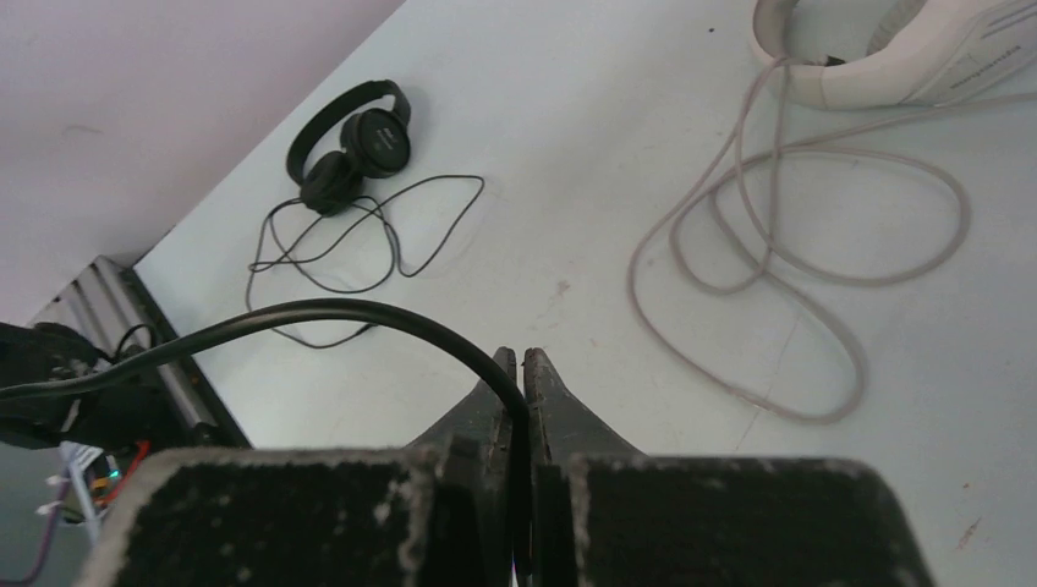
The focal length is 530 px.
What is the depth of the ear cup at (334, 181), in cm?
53.9
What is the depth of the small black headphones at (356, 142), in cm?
57.3
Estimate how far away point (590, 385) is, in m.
0.377
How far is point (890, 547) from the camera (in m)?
0.031
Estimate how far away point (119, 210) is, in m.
0.682
